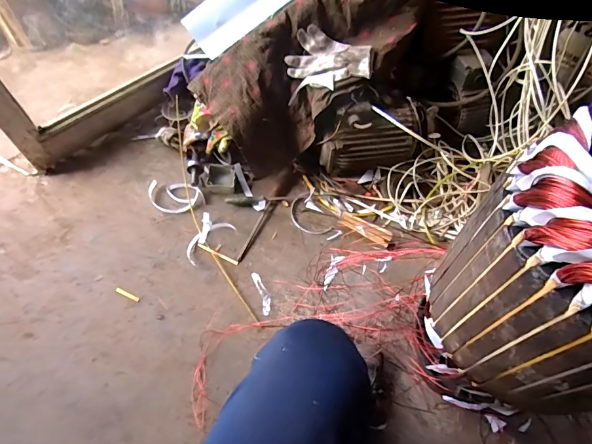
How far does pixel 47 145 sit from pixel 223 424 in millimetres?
952

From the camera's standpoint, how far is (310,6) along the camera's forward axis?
0.88 metres

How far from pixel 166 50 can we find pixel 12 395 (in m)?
1.07

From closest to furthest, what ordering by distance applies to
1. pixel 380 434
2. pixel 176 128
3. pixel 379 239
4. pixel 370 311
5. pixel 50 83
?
pixel 380 434
pixel 370 311
pixel 379 239
pixel 176 128
pixel 50 83

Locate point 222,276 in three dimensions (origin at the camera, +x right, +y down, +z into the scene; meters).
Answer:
(-0.171, 0.127, 0.914)

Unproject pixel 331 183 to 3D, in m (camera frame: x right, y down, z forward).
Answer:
(0.093, -0.103, 1.040)

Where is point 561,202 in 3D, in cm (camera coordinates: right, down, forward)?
(20.2, -1.5, 29.9)

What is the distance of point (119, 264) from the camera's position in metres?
0.93

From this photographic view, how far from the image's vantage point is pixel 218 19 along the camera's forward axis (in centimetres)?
98.3

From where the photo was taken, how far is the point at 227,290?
89.4 centimetres

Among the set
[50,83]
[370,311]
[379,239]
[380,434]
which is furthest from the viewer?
[50,83]

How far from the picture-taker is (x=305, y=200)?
1024 millimetres

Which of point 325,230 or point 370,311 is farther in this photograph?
point 325,230

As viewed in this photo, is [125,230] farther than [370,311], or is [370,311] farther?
[125,230]

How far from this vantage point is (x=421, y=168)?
1.05m

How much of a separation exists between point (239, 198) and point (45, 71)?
0.82m

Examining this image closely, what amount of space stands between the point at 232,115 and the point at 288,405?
68.6 cm

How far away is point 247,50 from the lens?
88.4 cm

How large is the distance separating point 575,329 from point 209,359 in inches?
27.33

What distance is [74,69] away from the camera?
4.113 ft

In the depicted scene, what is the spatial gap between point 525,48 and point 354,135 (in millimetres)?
438

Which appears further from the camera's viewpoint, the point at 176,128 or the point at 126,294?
the point at 176,128

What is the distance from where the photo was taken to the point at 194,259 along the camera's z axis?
36.84 inches
